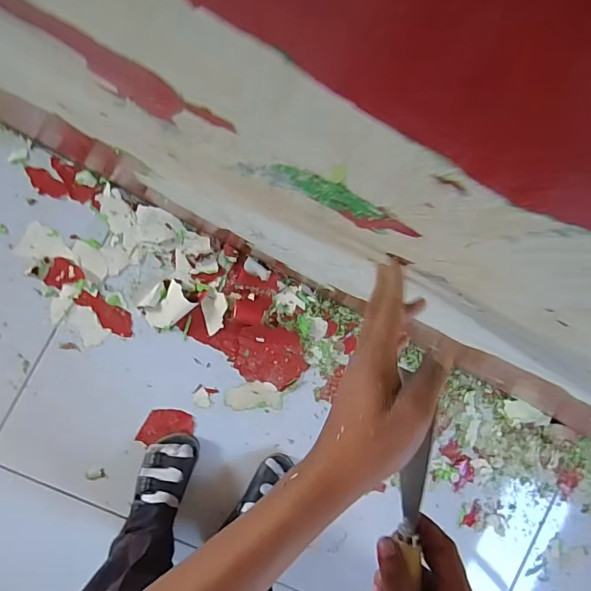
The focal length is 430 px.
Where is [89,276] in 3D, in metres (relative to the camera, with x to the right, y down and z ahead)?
(-0.419, -0.038, 0.866)

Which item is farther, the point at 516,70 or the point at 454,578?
the point at 516,70

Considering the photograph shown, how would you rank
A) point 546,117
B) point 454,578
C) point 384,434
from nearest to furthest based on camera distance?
point 384,434 → point 454,578 → point 546,117

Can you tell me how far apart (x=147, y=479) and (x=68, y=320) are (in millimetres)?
358

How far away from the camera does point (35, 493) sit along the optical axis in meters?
0.909

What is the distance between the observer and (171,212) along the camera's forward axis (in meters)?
0.880

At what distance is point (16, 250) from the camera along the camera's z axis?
0.846 m

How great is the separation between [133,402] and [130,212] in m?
0.393

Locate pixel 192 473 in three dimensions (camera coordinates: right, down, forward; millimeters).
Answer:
(-216, 375, 897)

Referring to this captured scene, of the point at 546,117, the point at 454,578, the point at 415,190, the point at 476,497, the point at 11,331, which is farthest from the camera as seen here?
the point at 476,497

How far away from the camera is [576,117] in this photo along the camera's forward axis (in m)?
0.389

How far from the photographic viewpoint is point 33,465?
87.0 centimetres

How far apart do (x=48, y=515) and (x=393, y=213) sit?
3.491ft

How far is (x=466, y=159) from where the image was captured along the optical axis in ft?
1.611

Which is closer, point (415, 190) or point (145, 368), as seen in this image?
point (415, 190)

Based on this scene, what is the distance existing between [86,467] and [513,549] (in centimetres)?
100.5

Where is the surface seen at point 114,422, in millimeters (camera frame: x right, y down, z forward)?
(-375, 263, 886)

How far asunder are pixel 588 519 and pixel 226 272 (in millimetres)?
1066

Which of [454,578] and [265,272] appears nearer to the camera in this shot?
[454,578]

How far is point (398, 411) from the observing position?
0.243 m

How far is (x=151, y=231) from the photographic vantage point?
0.882 meters

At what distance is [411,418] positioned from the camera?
24.3cm

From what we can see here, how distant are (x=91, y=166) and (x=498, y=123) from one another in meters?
0.741
